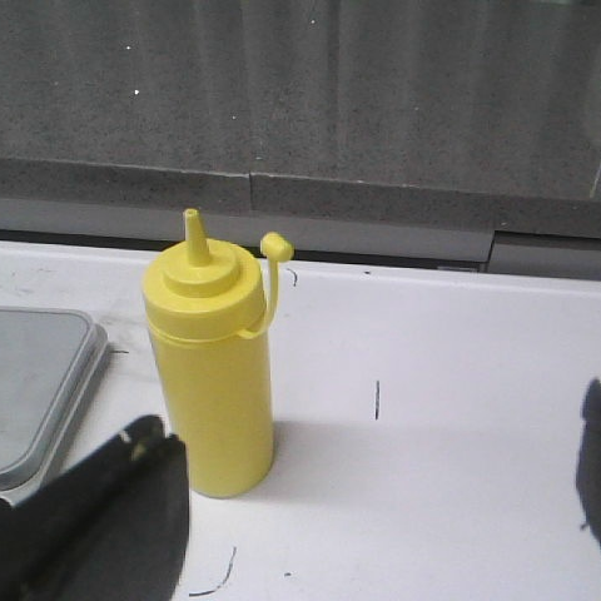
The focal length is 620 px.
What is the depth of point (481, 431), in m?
0.45
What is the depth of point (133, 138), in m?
0.57
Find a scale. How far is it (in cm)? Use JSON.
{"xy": [36, 359], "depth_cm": 43.1}
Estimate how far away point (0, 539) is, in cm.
7.4
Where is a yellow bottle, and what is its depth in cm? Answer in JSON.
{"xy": [209, 316], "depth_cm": 29.9}
